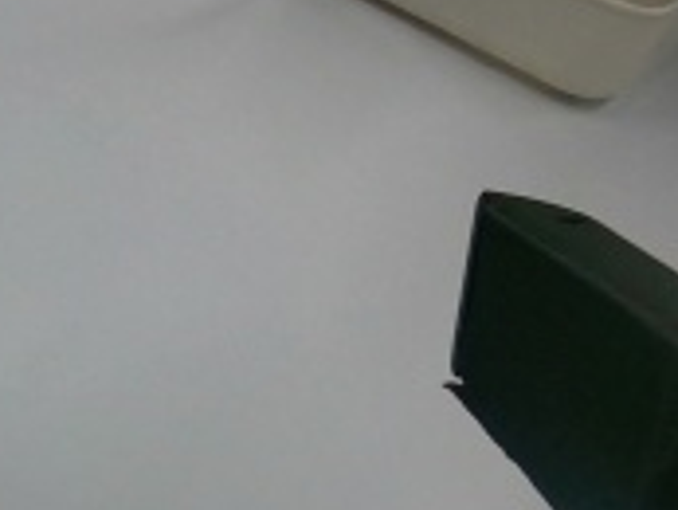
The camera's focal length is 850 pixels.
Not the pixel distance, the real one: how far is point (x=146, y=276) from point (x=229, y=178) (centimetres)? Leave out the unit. 6.5
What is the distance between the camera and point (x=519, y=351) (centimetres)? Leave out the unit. 10.1
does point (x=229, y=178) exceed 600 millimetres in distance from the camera no
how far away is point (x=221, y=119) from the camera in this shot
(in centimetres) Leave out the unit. 34.9
